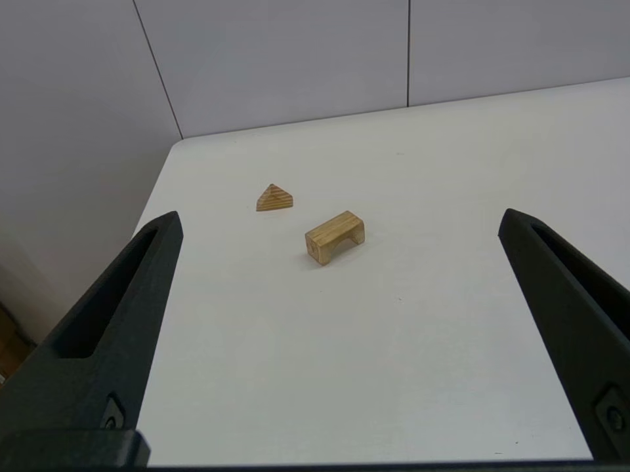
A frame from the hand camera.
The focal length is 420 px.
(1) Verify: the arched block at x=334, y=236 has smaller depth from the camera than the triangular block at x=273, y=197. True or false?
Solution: true
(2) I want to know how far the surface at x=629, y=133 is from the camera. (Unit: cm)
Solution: Estimated at 58.8 centimeters.
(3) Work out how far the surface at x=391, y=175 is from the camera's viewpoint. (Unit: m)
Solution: Maybe 0.574 meters.
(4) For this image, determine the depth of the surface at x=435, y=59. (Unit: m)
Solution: Around 0.681 meters.
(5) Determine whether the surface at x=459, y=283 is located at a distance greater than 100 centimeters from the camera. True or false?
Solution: false
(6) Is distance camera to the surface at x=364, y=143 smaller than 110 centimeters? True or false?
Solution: true
